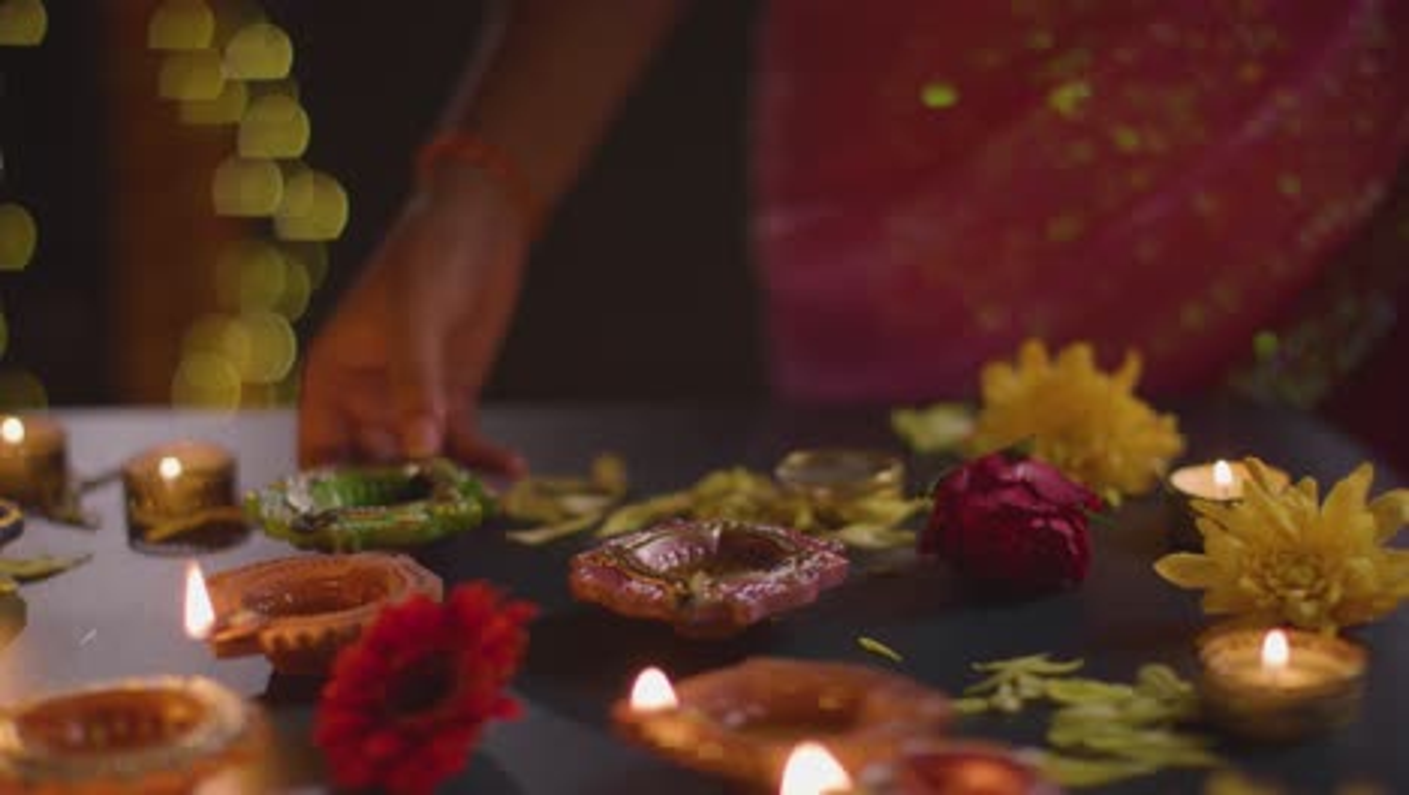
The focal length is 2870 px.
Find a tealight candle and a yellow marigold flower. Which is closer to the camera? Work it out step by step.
Tealight candle: at (1281, 682), depth ~ 73.6 cm
Yellow marigold flower: at (1076, 420), depth ~ 91.9 cm
Compare the depths: 73.6 < 91.9
Answer: tealight candle
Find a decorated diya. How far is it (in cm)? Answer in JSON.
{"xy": [781, 715], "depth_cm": 73.4}
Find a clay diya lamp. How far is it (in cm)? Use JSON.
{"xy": [709, 573], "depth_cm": 82.8}
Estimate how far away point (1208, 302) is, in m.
1.12
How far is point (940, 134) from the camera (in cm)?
116.2
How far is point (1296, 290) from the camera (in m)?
1.12
